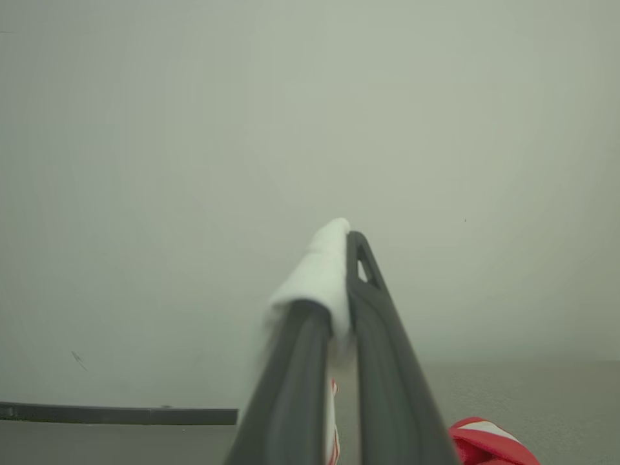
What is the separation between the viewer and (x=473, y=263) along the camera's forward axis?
0.80 metres

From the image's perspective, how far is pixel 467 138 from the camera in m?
0.72

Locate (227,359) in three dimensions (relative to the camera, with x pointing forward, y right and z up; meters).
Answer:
(0.808, -0.213, -0.325)

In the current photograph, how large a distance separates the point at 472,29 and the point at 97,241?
910mm

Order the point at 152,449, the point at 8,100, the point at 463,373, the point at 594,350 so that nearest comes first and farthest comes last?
the point at 463,373, the point at 8,100, the point at 152,449, the point at 594,350

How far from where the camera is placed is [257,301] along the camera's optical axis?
30.70 inches

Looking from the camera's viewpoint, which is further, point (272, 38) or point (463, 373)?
point (272, 38)

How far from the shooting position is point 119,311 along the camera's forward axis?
749 millimetres

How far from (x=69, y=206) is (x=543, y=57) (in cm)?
106.8

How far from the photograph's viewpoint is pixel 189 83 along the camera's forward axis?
2.164ft

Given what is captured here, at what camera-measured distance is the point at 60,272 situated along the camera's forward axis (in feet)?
2.35

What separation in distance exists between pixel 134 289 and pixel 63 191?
9.77 inches

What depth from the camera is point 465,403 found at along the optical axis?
46.7cm

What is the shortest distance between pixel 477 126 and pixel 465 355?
2.018 feet

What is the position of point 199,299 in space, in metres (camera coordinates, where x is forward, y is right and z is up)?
(0.764, -0.263, -0.160)

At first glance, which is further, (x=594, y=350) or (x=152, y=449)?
(x=594, y=350)

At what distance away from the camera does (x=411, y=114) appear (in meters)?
0.70

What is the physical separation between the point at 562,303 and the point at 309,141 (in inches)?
32.98

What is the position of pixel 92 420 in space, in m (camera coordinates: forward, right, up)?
(0.788, -0.556, -0.479)

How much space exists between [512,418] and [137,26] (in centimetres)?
93.4

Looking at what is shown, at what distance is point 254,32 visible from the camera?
2.115ft

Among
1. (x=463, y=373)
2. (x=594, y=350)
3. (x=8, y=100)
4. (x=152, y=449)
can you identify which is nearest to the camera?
(x=463, y=373)
